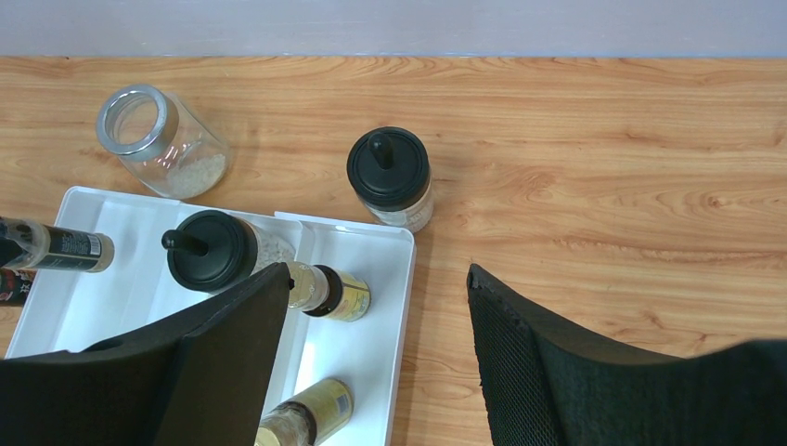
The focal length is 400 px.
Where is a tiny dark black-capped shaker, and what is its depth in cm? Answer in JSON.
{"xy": [389, 172], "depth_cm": 29.5}
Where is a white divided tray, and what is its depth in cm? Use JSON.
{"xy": [85, 307], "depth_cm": 41.9}
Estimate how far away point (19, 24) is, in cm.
46.2
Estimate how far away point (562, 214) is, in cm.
37.9
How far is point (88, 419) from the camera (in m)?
0.057
